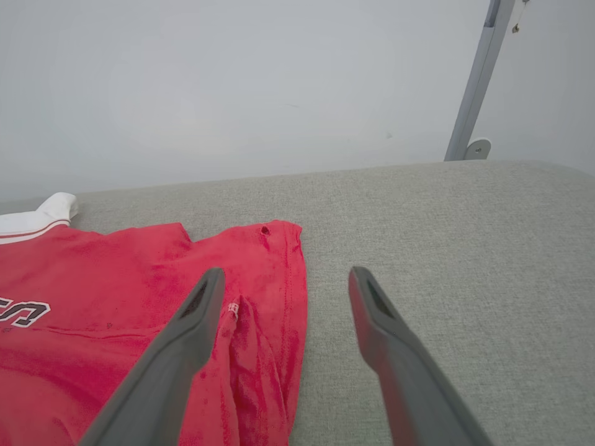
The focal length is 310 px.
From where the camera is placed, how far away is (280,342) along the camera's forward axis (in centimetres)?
21.7

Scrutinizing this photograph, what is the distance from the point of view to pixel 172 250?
264mm

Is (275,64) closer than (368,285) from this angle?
No

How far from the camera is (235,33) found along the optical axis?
0.40m

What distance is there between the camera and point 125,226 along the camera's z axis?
13.02 inches

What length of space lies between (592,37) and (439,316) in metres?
0.51

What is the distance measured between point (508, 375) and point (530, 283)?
0.08 metres

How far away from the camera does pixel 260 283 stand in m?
0.24

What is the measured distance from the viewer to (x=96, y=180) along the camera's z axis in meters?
0.55

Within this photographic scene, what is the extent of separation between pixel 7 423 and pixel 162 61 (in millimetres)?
429

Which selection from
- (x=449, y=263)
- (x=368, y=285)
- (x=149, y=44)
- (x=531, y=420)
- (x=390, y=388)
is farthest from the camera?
(x=149, y=44)

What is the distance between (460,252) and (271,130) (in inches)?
13.43

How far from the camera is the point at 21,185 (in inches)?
21.60

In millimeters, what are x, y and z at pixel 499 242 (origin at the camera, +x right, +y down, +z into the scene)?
(178, 17, 281)

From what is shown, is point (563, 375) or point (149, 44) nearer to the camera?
point (563, 375)

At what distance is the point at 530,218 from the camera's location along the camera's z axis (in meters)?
0.30

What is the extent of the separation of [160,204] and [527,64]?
0.57m

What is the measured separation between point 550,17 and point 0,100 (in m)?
0.81

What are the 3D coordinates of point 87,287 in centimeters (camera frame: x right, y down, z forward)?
(-18.6, 5.8, 26.1)

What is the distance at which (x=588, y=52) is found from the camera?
46.2cm

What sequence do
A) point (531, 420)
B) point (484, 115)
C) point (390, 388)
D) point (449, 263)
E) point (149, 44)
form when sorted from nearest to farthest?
1. point (390, 388)
2. point (531, 420)
3. point (449, 263)
4. point (149, 44)
5. point (484, 115)

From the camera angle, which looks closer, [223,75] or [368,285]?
[368,285]

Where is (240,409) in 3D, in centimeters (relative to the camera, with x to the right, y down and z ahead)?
(-3.4, 11.3, 18.4)
